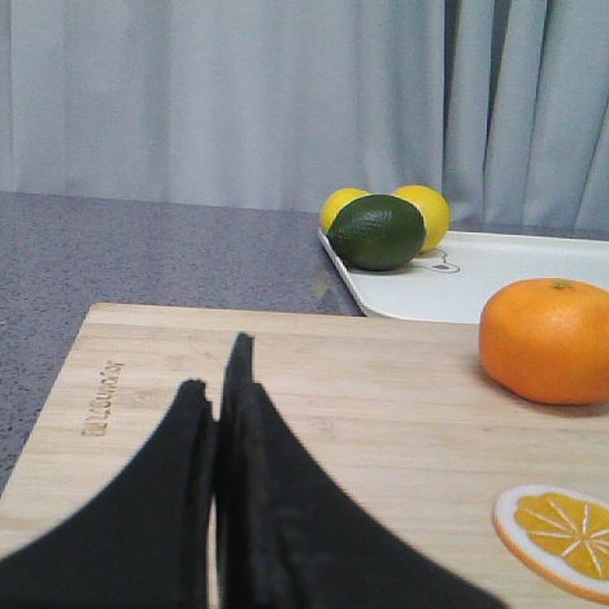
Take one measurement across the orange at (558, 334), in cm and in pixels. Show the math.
Actual span ~ 6.6 cm
Edges: (558, 278), (558, 404)
Span in pixels = 404 - 278 = 126 px
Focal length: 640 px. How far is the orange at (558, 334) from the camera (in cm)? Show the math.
Depth = focal length * actual span / span in pixels = 640 * 6.6 / 126 = 33.5 cm
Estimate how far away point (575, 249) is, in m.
0.69
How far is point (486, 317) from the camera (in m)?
0.34
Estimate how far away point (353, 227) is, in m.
0.54
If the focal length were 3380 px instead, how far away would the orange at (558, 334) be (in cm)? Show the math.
Depth = focal length * actual span / span in pixels = 3380 * 6.6 / 126 = 177.0 cm
